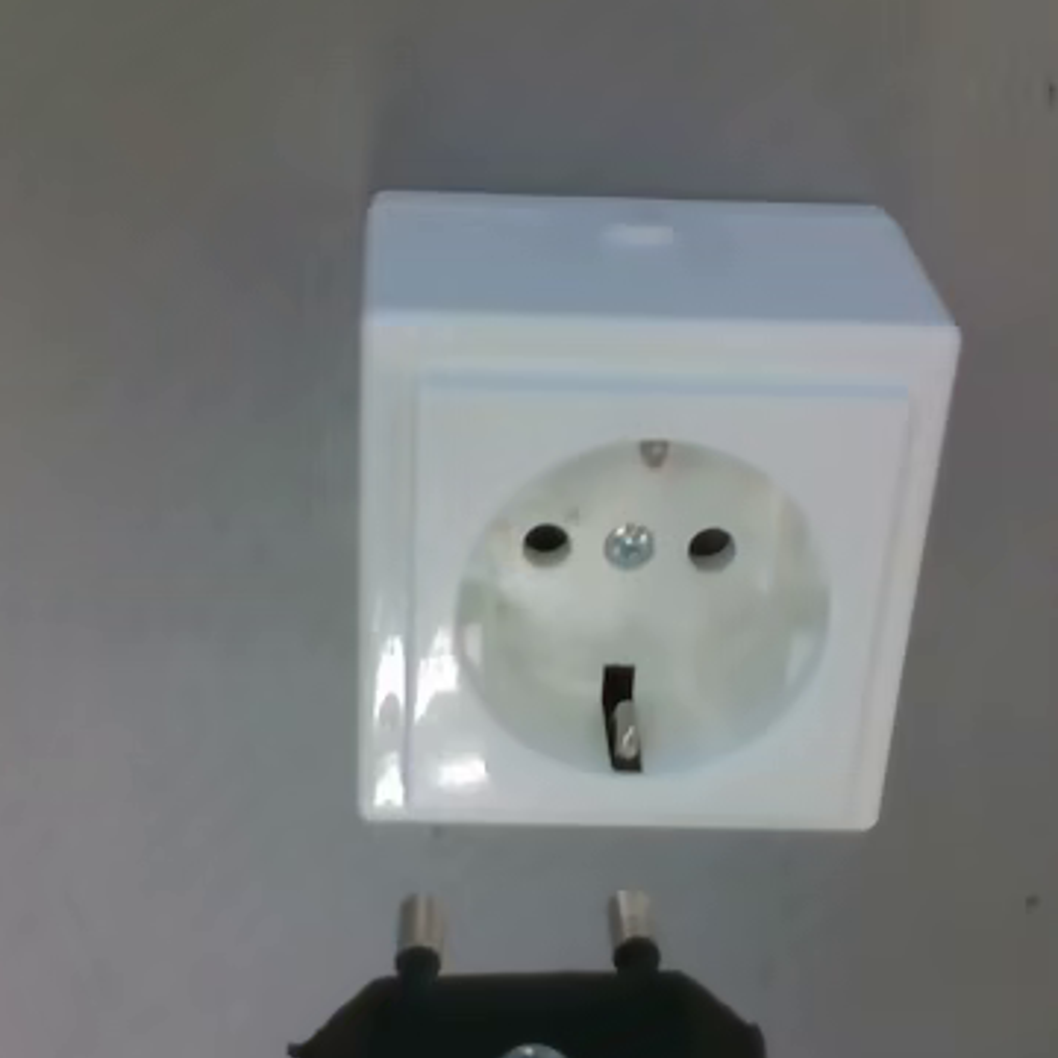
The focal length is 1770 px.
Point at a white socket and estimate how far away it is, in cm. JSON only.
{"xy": [650, 421], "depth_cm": 18.0}
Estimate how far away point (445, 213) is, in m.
0.213
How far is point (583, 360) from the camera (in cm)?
17.9
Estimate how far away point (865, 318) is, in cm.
18.3
